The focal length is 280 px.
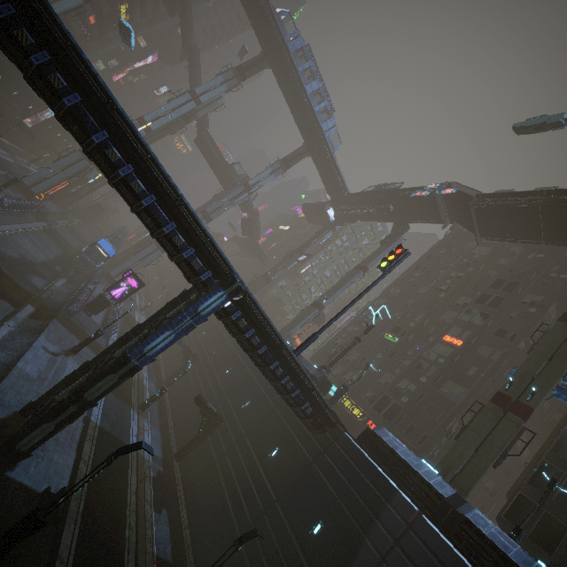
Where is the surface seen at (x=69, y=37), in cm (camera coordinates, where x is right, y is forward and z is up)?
(-695, 920, 798)

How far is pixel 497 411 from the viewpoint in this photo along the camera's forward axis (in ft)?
63.8

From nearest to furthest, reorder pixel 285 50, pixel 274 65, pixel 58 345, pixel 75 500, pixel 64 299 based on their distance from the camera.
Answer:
pixel 75 500, pixel 58 345, pixel 64 299, pixel 285 50, pixel 274 65

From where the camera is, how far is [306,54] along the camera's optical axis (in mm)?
44156

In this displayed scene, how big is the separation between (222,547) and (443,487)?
13414mm

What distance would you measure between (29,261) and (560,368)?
46.4m

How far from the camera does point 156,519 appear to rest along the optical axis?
16.9 metres

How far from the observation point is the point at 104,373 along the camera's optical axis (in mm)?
12570

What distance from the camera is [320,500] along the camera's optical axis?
54.5 ft

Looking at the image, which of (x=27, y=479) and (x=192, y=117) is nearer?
(x=27, y=479)

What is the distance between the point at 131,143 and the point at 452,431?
113 feet

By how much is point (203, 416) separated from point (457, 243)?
1749 inches

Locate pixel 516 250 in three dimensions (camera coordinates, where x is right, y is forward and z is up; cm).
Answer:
(3284, 4003, 469)

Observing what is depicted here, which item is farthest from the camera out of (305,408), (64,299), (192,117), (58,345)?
(192,117)

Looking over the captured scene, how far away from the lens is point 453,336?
32.1 metres

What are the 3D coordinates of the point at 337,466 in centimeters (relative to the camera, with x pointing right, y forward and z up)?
(337, 1752, -1130)

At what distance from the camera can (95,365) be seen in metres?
13.6

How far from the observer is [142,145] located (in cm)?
1200

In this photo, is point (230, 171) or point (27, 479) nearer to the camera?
point (27, 479)

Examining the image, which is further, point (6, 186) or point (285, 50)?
point (285, 50)

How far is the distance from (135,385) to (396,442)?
76.2 feet

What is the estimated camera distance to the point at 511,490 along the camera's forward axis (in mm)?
23297

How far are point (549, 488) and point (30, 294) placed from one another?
3861cm
